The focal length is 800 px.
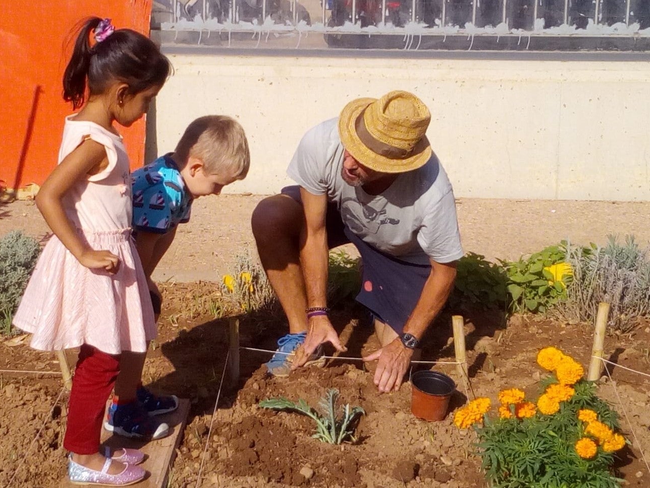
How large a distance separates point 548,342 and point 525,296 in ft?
1.15

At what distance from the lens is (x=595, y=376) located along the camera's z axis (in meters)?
3.56

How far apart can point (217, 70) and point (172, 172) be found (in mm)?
3698

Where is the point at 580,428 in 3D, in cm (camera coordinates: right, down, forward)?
(90, 65, 284)

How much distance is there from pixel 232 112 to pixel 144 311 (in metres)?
3.97

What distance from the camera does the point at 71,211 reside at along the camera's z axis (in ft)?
8.67

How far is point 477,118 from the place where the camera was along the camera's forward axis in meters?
6.58

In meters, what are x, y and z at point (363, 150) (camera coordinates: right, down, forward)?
(0.15, -0.37, 3.22)

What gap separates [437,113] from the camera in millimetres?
6597

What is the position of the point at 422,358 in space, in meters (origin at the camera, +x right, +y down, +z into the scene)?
(0.50, 0.58, 4.11)

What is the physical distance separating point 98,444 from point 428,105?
14.5ft

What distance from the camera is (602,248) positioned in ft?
14.9

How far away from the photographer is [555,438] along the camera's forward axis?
112 inches

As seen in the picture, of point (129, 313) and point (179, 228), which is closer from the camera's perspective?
point (129, 313)

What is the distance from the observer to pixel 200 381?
3.76 meters

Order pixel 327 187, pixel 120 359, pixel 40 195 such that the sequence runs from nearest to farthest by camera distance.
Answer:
pixel 40 195, pixel 120 359, pixel 327 187

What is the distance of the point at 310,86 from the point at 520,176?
74.4 inches

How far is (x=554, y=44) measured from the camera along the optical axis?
22.2 ft

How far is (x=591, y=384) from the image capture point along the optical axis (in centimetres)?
315

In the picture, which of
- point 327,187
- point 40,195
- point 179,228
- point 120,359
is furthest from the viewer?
point 179,228

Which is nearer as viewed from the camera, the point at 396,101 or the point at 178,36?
the point at 396,101

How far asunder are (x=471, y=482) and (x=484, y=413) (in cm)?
29

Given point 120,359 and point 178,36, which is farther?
point 178,36
